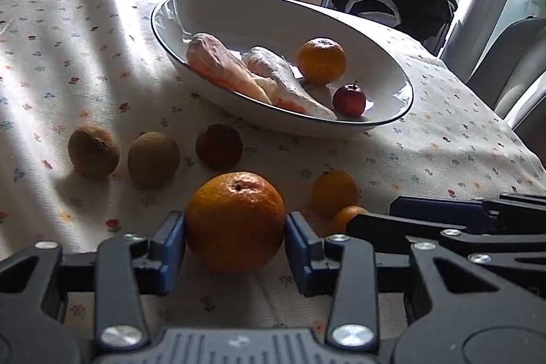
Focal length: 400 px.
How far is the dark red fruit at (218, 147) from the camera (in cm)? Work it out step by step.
True span ≈ 2.6 cm
Edges: (195, 147), (242, 147)
Span in pixels = 242 - 195 = 47 px
Depth = focal length * true span / span in pixels = 400 * 2.6 / 47 = 22.1 cm
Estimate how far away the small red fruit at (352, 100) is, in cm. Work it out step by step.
True span ≈ 2.5 cm
Edges: (332, 100), (366, 100)
Span in pixels = 366 - 332 = 34 px
Depth = focal length * true span / span in pixels = 400 * 2.5 / 34 = 29.4 cm
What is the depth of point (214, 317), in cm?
14.9
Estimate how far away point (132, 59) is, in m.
0.280
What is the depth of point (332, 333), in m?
0.061
